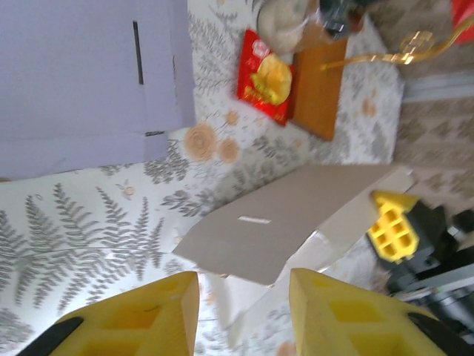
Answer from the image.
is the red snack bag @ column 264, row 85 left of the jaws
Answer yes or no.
no
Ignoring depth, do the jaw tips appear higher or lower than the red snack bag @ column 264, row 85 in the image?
lower
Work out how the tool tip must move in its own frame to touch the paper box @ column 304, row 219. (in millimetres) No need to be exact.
50 to the right, then 61 down, then 128 forward
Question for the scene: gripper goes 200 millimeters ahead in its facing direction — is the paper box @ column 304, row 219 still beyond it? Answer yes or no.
no
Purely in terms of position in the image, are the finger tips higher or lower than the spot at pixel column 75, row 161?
lower
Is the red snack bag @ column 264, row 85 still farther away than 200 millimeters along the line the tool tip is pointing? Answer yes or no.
yes
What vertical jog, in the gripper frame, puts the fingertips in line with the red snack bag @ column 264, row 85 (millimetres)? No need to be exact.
20 up
